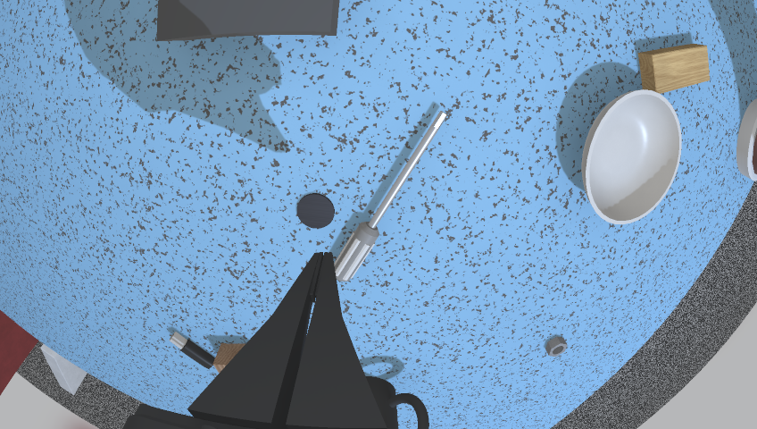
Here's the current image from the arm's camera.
Relative to the gripper, the bowl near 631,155 is on the right.
The forward offset of the block near 674,67 from the gripper's fingertips along the approach axis is 0.06 meters.
Your fingertips get to the nut if you move the hand 0.20 meters right, 0.16 meters down and 0.06 meters forward.
In the photo, the screwdriver is found to the right of the gripper.
With the gripper as reference, the plug sits to the left.
The distance from the fingertips to the coin is 0.07 meters.
Reaching pixel 493,420 means the fingers travel 0.18 meters right, 0.32 meters down and 0.07 meters forward.
